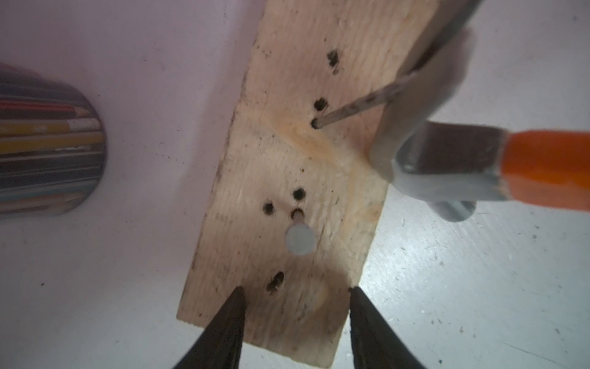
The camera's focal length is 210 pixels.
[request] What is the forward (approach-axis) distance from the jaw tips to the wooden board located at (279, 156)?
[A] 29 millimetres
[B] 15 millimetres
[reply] A
